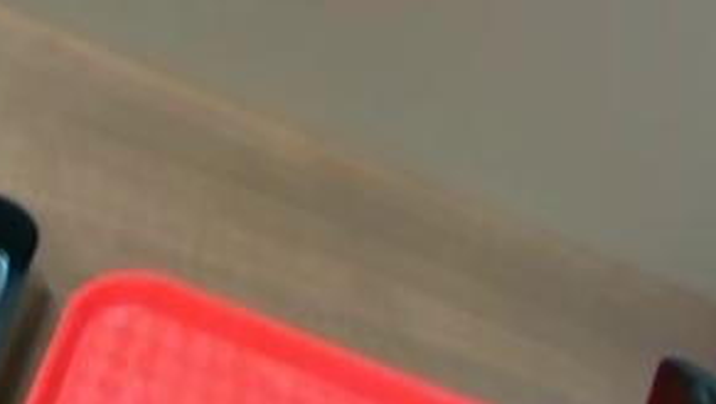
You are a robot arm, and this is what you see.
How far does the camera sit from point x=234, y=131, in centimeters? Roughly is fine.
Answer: 62cm
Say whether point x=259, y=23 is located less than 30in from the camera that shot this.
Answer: yes
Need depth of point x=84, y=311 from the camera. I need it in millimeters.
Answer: 417mm
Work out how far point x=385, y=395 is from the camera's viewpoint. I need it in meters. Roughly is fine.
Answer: 0.49m
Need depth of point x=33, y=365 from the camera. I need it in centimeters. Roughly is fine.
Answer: 39cm
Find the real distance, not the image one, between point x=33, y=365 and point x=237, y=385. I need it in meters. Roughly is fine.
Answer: 0.11m
